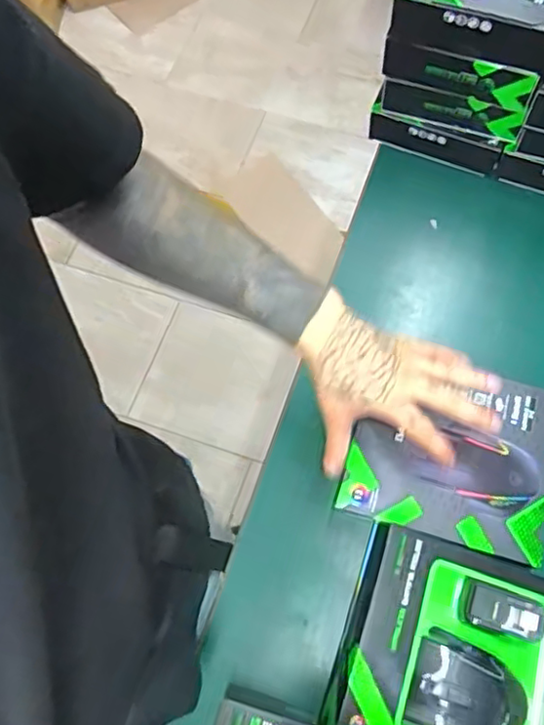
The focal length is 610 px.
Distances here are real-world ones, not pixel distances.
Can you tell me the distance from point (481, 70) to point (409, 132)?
0.408ft

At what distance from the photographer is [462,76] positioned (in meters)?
0.577

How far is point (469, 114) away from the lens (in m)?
0.621

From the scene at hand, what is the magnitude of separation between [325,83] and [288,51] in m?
0.153

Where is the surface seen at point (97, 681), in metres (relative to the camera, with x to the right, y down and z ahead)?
(-0.097, 0.180, 0.391)

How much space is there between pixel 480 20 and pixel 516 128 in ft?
0.470

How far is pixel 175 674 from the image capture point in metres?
0.481

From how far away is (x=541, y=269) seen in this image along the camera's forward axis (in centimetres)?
64.8

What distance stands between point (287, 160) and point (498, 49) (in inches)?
40.58

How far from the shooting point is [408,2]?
1.712 feet

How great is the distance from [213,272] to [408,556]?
274mm

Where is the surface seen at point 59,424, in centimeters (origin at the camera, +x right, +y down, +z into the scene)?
(-11.0, 3.0, 34.7)

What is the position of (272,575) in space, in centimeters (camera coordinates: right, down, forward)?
(0.6, 22.5, 70.2)

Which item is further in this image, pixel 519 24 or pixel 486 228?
pixel 486 228

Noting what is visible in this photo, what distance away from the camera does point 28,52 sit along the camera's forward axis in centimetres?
28.8

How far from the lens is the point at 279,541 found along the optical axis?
0.712 metres

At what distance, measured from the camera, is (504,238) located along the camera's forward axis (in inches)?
26.27

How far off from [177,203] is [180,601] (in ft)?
0.967

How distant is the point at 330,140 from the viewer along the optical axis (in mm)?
1556
